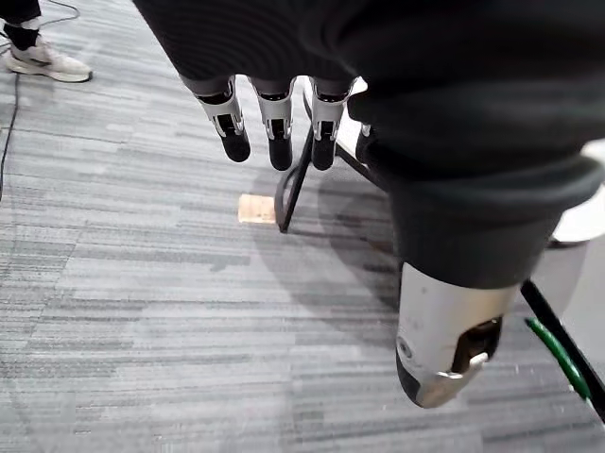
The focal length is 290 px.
What's the distance from my viewpoint to the surface at 444,344? around 3.1 in
What distance is the surface at 420,354 from the camera at? around 3.4 in
Can you tell how far the surface at 325,71 is from the camera? around 2.9 in
Tell me if the surface at 269,108 is nearer to the camera than 3 in. no
Quick one: depth of the surface at 424,343? around 3.2 in
distance camera the surface at 306,61 around 2.6 in
